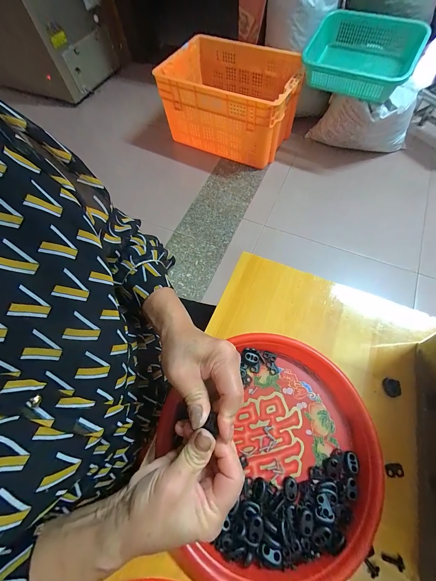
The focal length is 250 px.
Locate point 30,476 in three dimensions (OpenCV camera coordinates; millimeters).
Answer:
(-130, 128, 182)

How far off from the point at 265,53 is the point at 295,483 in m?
1.489

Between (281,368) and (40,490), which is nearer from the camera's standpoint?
(40,490)

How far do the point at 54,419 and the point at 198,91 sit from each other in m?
1.197

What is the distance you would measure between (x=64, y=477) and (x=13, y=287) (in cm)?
14.6

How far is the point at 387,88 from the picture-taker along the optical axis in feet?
2.962

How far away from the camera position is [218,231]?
3.461 feet

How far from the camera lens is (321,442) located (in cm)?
29.5

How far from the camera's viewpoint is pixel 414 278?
0.922 metres

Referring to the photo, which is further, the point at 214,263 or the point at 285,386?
the point at 214,263

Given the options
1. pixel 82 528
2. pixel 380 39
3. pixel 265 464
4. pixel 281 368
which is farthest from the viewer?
pixel 380 39

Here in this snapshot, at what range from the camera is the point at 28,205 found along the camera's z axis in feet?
0.585

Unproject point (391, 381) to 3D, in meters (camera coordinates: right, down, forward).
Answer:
(0.223, 0.114, 0.317)

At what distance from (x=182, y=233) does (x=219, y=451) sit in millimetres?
943

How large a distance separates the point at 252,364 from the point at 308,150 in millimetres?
1332

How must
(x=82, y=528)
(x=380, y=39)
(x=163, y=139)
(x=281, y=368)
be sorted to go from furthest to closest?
1. (x=163, y=139)
2. (x=380, y=39)
3. (x=281, y=368)
4. (x=82, y=528)

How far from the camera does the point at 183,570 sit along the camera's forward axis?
0.266 meters

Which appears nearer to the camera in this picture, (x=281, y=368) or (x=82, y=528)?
(x=82, y=528)

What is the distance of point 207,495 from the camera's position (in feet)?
0.701

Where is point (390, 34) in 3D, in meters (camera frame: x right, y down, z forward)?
(0.729, -1.084, 0.967)

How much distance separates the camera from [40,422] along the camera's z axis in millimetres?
195

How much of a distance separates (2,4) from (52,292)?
1.863 meters

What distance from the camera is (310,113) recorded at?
4.244 ft
